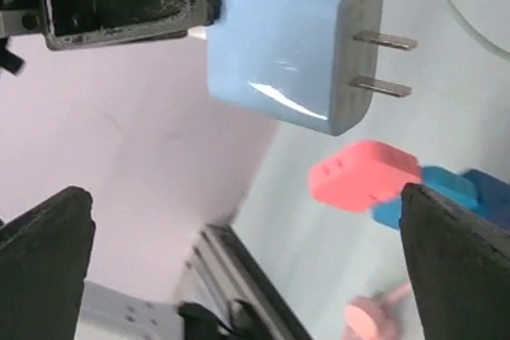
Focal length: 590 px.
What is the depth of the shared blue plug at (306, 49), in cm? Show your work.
Real size ≈ 4.8 cm
Edge pixels: (207, 35), (376, 59)
Size in the image = sqrt((376 - 207)^2 + (59 - 35)^2) = 171 px
Distance = focal length * real size / size in the image = 590 * 4.8 / 171 = 16.6 cm
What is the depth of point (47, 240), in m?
0.109
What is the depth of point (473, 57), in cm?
59.6
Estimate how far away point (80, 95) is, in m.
0.844
